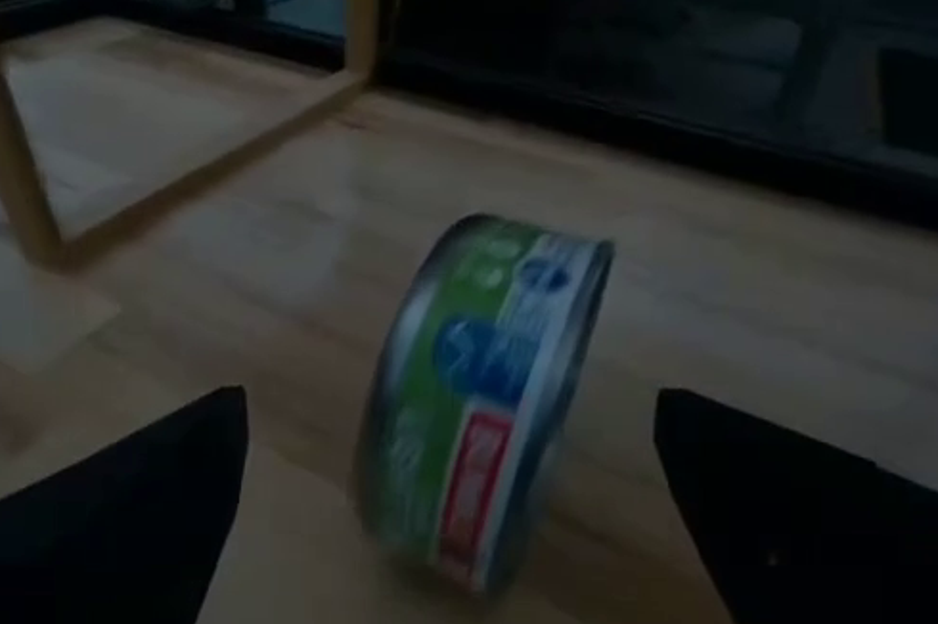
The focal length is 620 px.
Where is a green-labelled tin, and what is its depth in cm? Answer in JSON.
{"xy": [477, 397], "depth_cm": 11.6}
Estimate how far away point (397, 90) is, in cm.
42.1
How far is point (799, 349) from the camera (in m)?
0.232
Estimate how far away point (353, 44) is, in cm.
41.1
